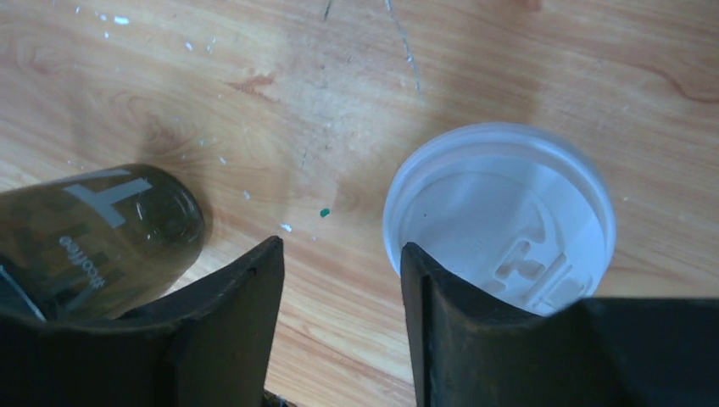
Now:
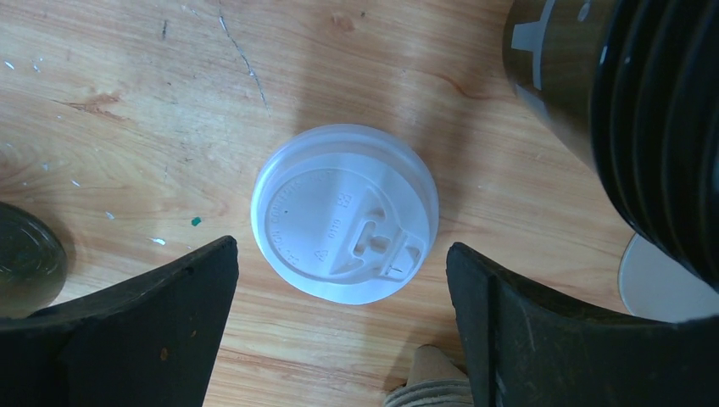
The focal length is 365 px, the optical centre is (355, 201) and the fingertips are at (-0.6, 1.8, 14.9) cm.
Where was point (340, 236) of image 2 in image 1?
[484, 253]
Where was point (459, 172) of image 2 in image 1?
[651, 195]
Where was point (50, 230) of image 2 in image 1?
[196, 201]
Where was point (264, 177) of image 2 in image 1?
[405, 175]
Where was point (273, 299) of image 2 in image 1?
[388, 307]
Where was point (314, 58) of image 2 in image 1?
[484, 44]
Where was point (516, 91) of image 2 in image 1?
out of view
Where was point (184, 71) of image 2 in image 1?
[339, 54]
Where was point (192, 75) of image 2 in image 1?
[346, 59]
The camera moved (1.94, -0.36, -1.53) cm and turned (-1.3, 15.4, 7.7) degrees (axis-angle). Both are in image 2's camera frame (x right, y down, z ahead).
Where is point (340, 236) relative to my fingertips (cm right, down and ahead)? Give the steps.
In image 1: (484, 253)
Lens distortion: small
Corrected for the turn = (484, 253) rotated by (1.3, -15.4, -7.7) degrees = (386, 232)
Parallax in x = 386 − 340 = 46 px
Pixels from centre = 386 − 355 = 31 px
Depth = (focal length × move right − pixels from centre × move ahead) ÷ parallax = (365 × 1.94 − 31 × (-1.53)) ÷ 46 = (708.1 − (-47.43)) ÷ 46 = 755.53 ÷ 46 = 16.4 cm
Right of the camera = (x − centre x) × depth ÷ focal length = (340 − 355) × 16.4 ÷ 365 = -0.7 cm
Down from the camera = (y − centre y) × depth ÷ focal length = (236 − 201) × 16.4 ÷ 365 = 1.6 cm
From the fingertips = (right, down, depth) − fingertips = (-0.7, 1.6, 16.4) − (-0.6, 1.8, 14.9) = (-0.1, -0.2, 1.5) cm
Is that point where the fingertips would close? maybe
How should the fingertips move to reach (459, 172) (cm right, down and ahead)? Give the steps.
In image 1: (651, 195)
Lens distortion: small
Corrected for the turn = (651, 195) rotated by (1.3, -15.4, -7.7) degrees = (512, 161)
Parallax in x = 512 − 459 = 53 px
Pixels from centre = 512 − 355 = 157 px
Depth = (focal length × move right − pixels from centre × move ahead) ÷ parallax = (365 × 1.94 − 157 × (-1.53)) ÷ 53 = (708.1 − (-240.21)) ÷ 53 = 948.31 ÷ 53 = 17.9 cm
Right of the camera = (x − centre x) × depth ÷ focal length = (459 − 355) × 17.9 ÷ 365 = 5.1 cm
Down from the camera = (y − centre y) × depth ÷ focal length = (172 − 201) × 17.9 ÷ 365 = -1.4 cm
From the fingertips = (right, down, depth) − fingertips = (5.1, -1.4, 17.9) − (-0.6, 1.8, 14.9) = (5.7, -3.2, 3.0) cm
Is that point where the fingertips would close? no
